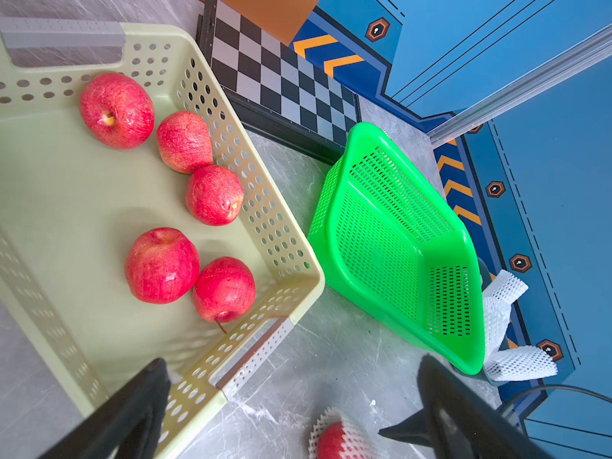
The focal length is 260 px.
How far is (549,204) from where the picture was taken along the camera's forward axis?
659 mm

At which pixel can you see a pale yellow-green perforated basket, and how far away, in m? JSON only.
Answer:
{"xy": [36, 167], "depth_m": 0.215}

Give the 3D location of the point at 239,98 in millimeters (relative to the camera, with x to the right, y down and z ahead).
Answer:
(-89, -162, 334)

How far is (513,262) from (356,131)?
0.617 metres

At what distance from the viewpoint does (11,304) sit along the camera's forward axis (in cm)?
13.4

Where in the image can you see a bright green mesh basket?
(394,238)

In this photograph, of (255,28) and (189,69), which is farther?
(255,28)

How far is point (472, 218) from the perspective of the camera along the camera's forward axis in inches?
31.09

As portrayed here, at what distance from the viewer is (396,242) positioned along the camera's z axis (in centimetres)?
54.1

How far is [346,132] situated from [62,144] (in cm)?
39.6

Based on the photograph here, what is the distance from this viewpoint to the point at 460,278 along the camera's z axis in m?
0.522

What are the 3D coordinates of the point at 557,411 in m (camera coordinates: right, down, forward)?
(0.582, 0.394, 0.626)

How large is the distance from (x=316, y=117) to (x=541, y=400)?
0.815 metres

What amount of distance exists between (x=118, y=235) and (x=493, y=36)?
77.1 cm

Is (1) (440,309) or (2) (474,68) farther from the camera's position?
(2) (474,68)

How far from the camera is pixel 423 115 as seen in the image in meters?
0.782

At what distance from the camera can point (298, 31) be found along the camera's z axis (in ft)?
1.608

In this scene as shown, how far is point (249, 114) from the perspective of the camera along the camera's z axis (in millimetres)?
357
